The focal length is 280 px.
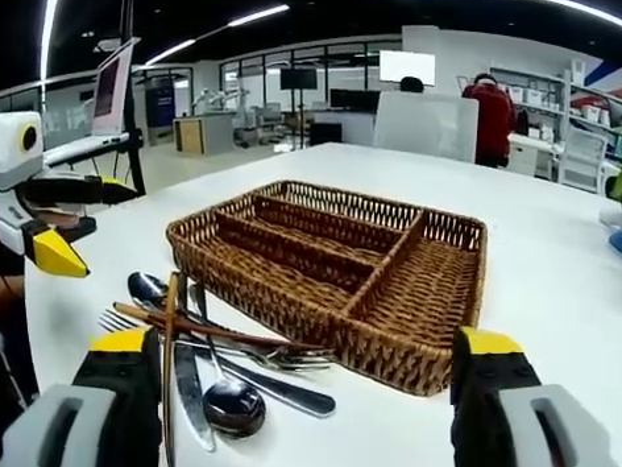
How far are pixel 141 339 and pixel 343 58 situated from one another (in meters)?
5.996

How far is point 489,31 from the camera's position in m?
3.128

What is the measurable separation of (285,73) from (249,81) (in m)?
2.215

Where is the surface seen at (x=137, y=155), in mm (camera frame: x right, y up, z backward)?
(-528, 233, -707)

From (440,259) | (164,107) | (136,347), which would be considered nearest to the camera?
(136,347)

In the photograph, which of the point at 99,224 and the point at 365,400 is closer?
the point at 365,400

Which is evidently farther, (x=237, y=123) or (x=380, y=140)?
(x=237, y=123)

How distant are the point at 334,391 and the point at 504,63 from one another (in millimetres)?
5361

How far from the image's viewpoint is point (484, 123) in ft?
5.531

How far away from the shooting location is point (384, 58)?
8.058ft

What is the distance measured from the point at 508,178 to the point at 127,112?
120.1 centimetres

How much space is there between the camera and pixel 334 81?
16.712ft

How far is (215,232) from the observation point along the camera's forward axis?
1.296ft

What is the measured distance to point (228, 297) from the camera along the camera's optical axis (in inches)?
10.74

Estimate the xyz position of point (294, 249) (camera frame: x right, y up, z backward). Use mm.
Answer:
(-18, -19, -315)

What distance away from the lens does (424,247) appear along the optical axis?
363 mm

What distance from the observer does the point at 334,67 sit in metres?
4.981

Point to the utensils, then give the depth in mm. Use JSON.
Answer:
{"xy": [187, 384], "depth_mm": 180}
